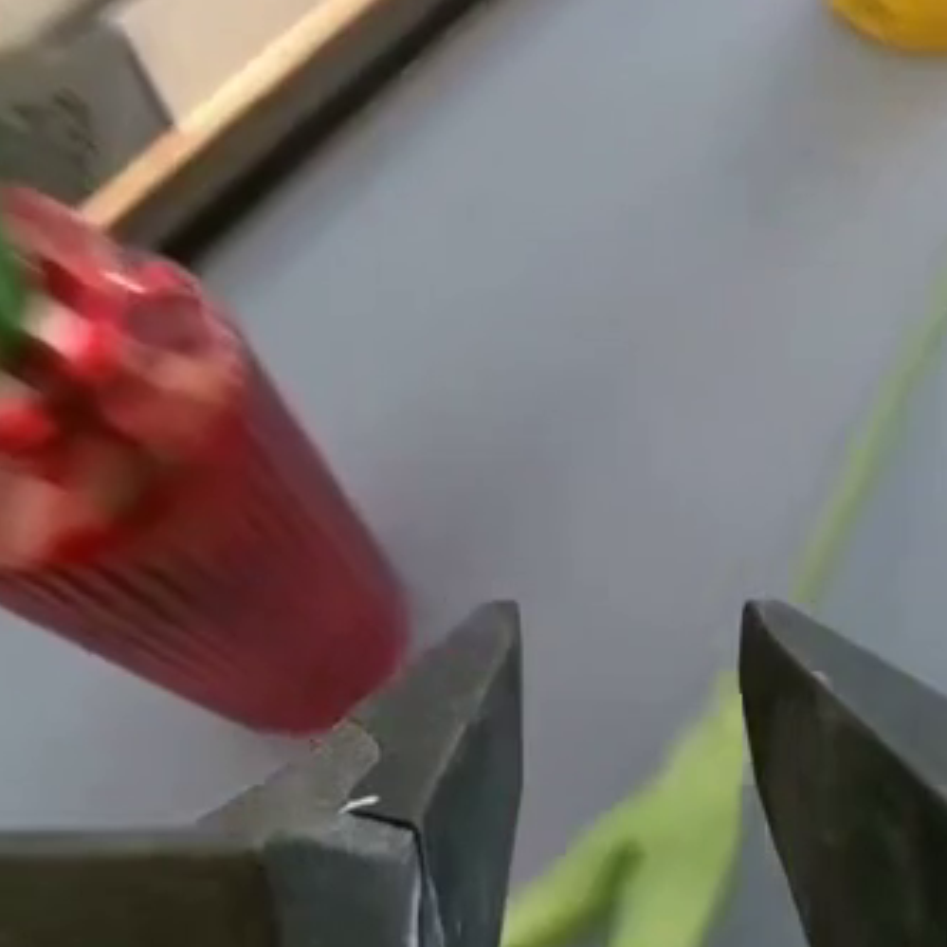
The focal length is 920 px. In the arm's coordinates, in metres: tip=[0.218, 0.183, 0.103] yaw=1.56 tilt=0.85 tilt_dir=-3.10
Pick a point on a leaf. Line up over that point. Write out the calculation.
Leaf: pixel (666, 817)
Going straight down, the gripper lands at: (625, 805)
Offset right in the picture ≈ 0.009 m
Offset up in the picture ≈ -0.003 m
Picture right, in the arm's axes = (cos(yaw), sin(yaw)) = (cos(1.56), sin(1.56)) = (0.011, 1.000)
Picture up, in the arm's axes = (-sin(yaw), cos(yaw)) = (-1.000, 0.011)
Move = offset right × picture right + offset up × picture up = 0.009 × (0.011, 1.000) + (-0.003) × (-1.000, 0.011) = (0.003, 0.009) m
Goal = tip + move = (0.218, 0.183) + (0.003, 0.009) = (0.221, 0.192) m
Length of the move = √(0.003² + 0.009²) = 0.009 m
Lined up already (within 0.02 m)? 0.009 < 0.02, so yes
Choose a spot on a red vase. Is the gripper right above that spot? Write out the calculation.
Red vase: pixel (115, 479)
Going straight down, the gripper lands at: (625, 805)
Offset right in the picture ≈ -0.062 m
Offset up in the picture ≈ 0.018 m
Picture right, in the arm's axes = (cos(yaw), sin(yaw)) = (cos(1.56), sin(1.56)) = (0.011, 1.000)
Picture up, in the arm's axes = (-sin(yaw), cos(yaw)) = (-1.000, 0.011)
Move = offset right × picture right + offset up × picture up = -0.062 × (0.011, 1.000) + 0.018 × (-1.000, 0.011) = (-0.019, -0.062) m
Goal = tip + move = (0.218, 0.183) + (-0.019, -0.062) = (0.199, 0.121) m
Length of the move = √((-0.019)² + (-0.062)²) = 0.065 m
Lined up (within 0.02 m)? 0.065 ≥ 0.02, so no
